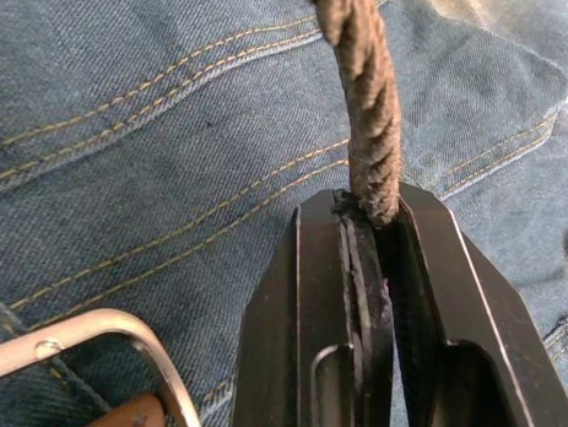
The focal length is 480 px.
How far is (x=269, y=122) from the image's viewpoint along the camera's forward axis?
6.24 inches

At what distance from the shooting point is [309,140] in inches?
6.52

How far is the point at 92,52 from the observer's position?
134 millimetres

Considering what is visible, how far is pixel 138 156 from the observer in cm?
13.0

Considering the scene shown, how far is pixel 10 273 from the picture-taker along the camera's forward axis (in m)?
0.106

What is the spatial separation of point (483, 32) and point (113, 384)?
24.6 centimetres

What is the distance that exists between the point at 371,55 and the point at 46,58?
0.313 ft

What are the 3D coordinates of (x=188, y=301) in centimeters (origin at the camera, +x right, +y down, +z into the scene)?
(-2.4, 2.2, 12.4)

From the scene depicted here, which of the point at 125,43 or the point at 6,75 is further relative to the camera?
the point at 125,43

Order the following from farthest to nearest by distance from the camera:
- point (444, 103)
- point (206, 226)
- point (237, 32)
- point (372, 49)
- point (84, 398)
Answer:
point (444, 103), point (237, 32), point (206, 226), point (84, 398), point (372, 49)

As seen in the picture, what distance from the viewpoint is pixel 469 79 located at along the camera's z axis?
0.230 m

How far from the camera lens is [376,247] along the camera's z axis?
3.12 inches

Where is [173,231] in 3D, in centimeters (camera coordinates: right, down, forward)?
(-2.9, 0.5, 12.9)

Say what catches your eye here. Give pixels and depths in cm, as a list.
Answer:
- buckle (68, 384): 10.7 cm

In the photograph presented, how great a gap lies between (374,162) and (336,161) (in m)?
0.100

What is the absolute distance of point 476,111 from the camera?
0.731 feet

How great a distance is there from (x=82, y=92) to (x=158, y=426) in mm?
84

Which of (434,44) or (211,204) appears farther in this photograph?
(434,44)
